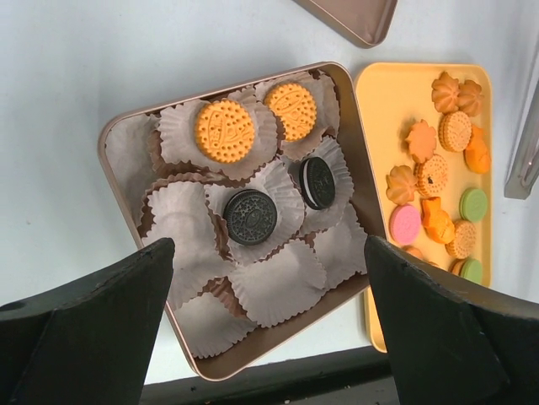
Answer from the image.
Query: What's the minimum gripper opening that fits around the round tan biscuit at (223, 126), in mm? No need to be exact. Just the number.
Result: 46
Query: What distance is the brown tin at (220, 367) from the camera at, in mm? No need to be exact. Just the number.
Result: 233
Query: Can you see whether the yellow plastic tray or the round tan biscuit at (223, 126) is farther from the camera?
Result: yellow plastic tray
